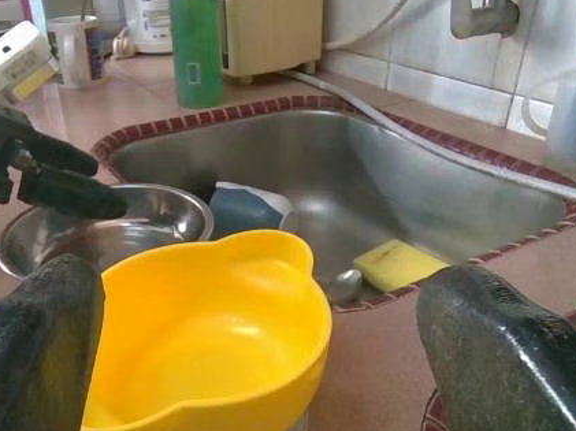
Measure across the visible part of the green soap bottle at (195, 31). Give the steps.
True size ≈ 5.5 cm
Edges: (173, 33), (218, 31)
Size in the image = √((218 - 173)² + (33 - 31)²) = 45 px
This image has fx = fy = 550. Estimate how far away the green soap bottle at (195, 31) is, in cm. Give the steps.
Depth = focal length · true size / size in the image = 550 · 5.5 / 45 = 67.2 cm
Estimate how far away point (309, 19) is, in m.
0.773
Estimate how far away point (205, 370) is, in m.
0.266
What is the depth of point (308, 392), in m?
0.212
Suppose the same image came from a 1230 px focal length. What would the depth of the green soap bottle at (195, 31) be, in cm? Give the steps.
Depth = focal length · true size / size in the image = 1230 · 5.5 / 45 = 150.3 cm
